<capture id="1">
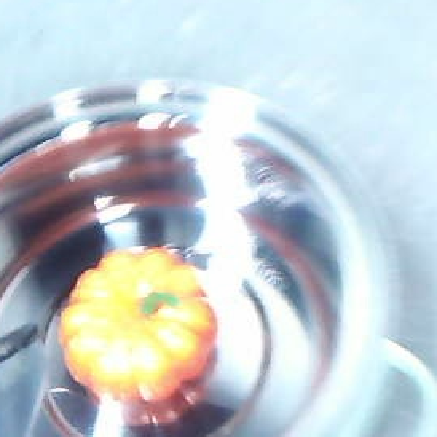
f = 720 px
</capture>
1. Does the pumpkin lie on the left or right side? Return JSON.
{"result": "left"}
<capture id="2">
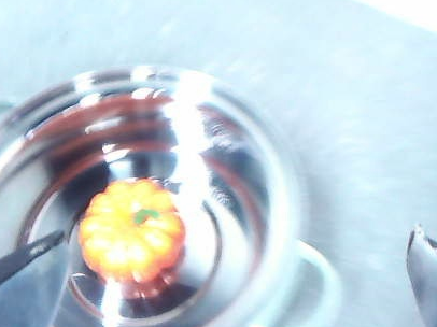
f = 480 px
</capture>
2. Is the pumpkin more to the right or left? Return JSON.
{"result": "left"}
